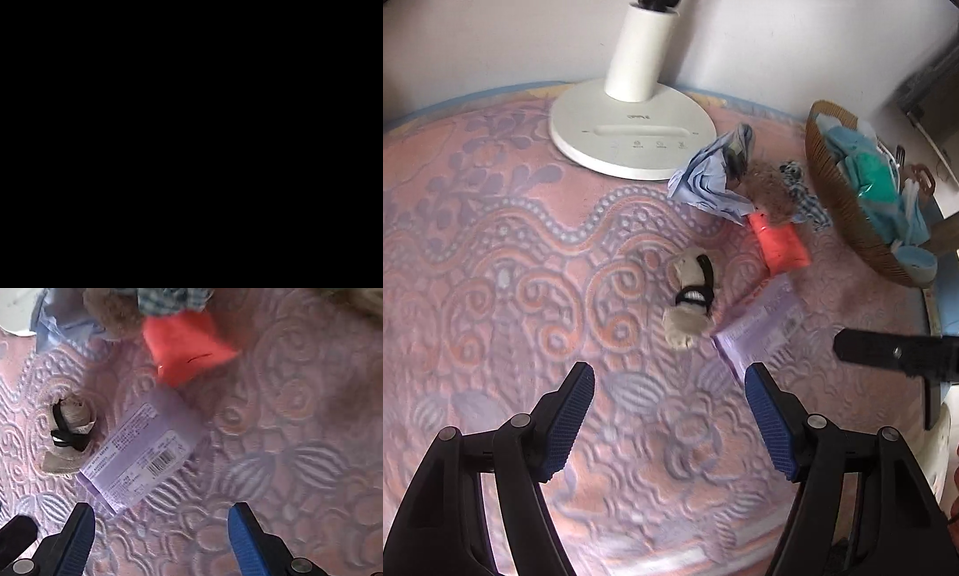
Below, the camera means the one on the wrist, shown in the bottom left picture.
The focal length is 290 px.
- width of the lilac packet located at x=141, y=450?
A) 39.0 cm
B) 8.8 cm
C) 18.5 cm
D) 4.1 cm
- D
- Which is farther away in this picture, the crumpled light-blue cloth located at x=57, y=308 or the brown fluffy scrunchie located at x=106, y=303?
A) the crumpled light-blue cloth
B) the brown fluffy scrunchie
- A
